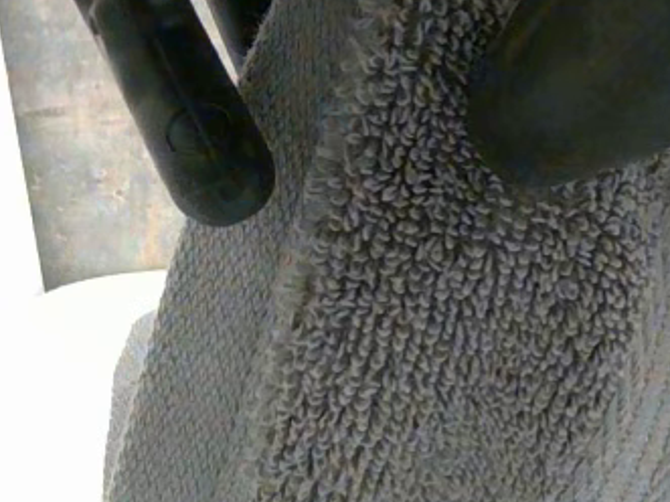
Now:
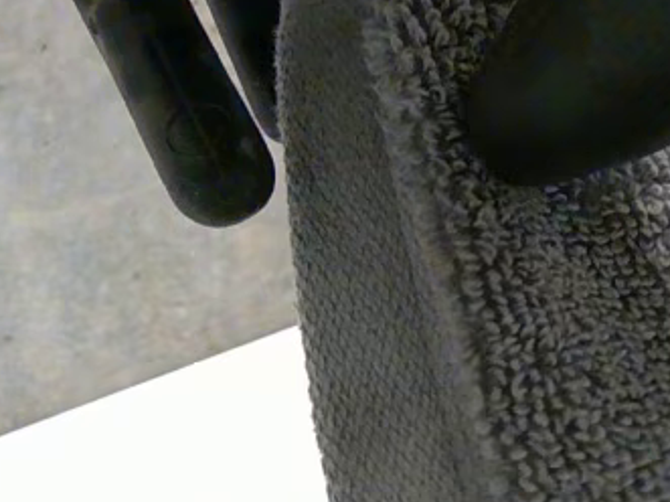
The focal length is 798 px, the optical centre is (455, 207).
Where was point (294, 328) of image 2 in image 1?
hidden
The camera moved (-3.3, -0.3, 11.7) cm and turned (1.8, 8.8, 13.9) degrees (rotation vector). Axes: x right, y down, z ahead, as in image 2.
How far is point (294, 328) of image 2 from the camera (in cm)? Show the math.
In image 1: hidden, so can't triangulate
Depth ≈ 52.6 cm
